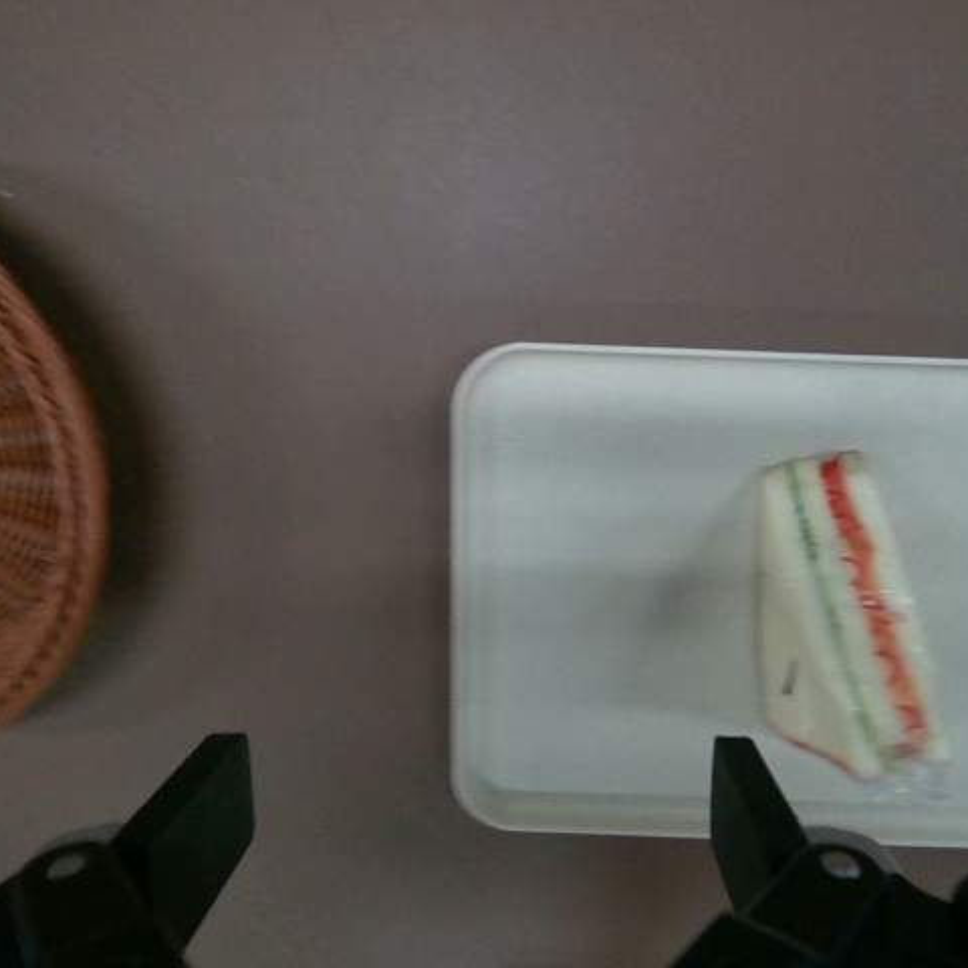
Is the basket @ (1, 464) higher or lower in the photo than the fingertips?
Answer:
The basket @ (1, 464) is higher in the photo.
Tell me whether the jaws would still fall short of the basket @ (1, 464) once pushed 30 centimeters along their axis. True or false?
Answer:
False
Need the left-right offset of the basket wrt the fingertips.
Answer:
Approximately 25.2 centimeters to the left.
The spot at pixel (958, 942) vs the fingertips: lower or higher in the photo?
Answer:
In the photo, the spot at pixel (958, 942) appears lower than the fingertips.
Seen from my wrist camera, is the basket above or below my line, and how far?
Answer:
The basket is 3.0 centimeters up.
